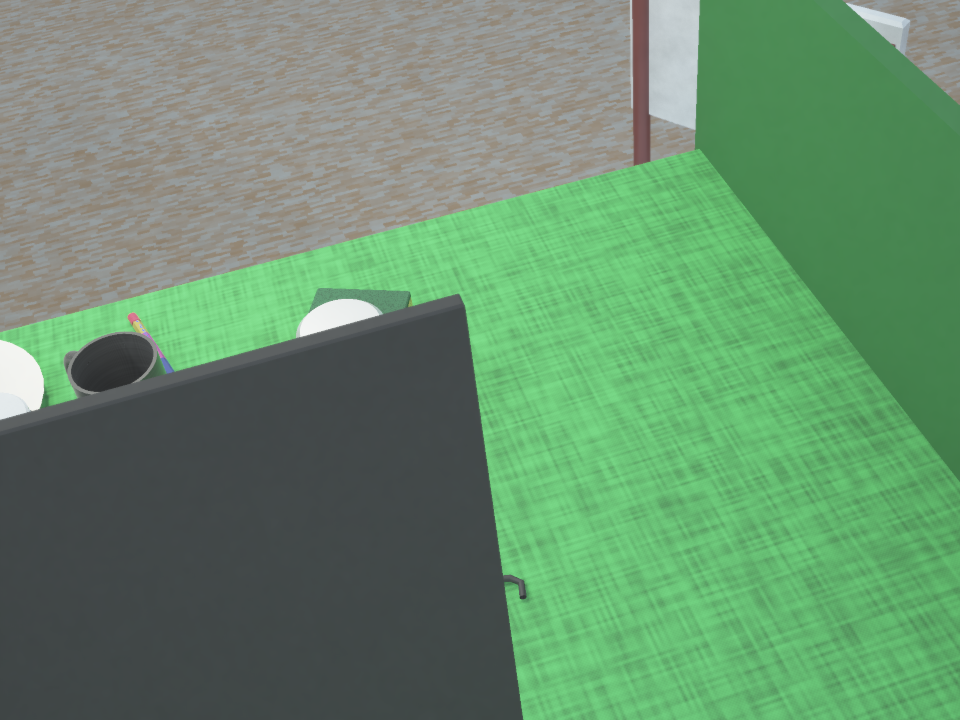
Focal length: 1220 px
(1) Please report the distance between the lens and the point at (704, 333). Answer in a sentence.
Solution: From the viewpoint of this photo, the point at (704, 333) is 109.7 centimeters away.
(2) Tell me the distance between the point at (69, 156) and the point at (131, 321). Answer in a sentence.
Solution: A straight line from the point at (69, 156) to the point at (131, 321) would be 209.3 centimeters long.
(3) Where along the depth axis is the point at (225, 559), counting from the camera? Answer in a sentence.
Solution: The distance from the camera to the point at (225, 559) is 50.4 centimeters.
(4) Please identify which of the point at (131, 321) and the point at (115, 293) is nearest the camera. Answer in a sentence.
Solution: In the comparison between the point at (131, 321) and the point at (115, 293), the closer to the camera is the point at (131, 321).
